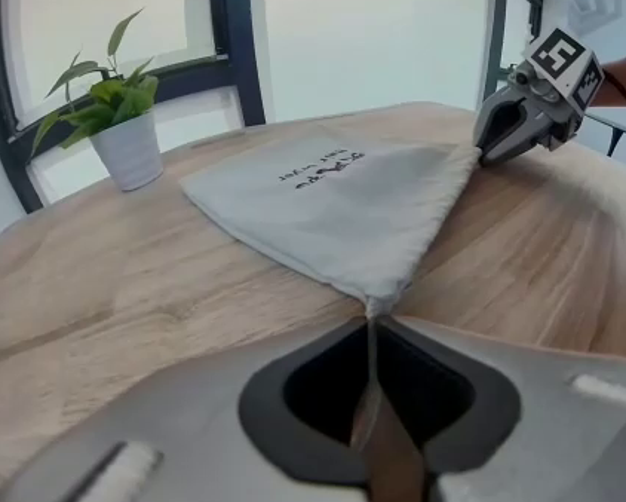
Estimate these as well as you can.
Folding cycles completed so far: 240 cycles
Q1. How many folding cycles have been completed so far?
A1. A total of 240 folding cycles have been completed so far.

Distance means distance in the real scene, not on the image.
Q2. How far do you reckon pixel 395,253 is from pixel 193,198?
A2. 18.9 centimetres or so.

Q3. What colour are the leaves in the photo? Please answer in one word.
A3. Green

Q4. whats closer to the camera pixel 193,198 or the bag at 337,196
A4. Should be the bag at 337,196.

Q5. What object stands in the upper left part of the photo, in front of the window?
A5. A potted plant

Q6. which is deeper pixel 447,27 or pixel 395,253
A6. Farther: pixel 447,27

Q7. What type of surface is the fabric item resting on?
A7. A wooden tabletop

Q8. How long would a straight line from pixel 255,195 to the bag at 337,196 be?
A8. 7.1 centimetres or so.

